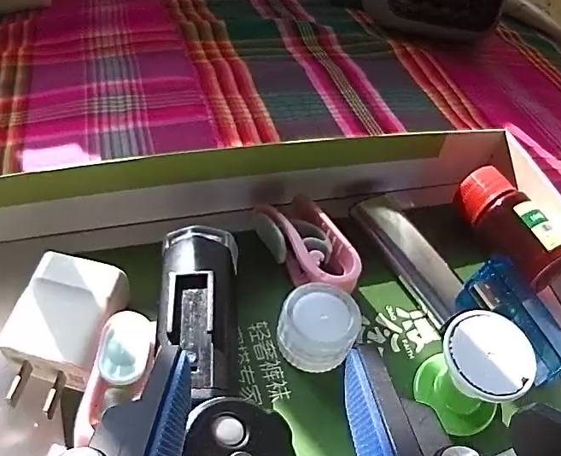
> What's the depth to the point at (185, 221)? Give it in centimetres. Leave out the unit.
21.0
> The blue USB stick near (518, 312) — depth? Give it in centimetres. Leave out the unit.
18.1
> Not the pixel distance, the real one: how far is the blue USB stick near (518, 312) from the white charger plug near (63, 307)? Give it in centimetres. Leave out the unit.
16.0
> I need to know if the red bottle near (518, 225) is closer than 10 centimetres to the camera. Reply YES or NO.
NO
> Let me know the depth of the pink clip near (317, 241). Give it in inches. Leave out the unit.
7.9
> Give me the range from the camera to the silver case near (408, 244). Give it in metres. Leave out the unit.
0.210
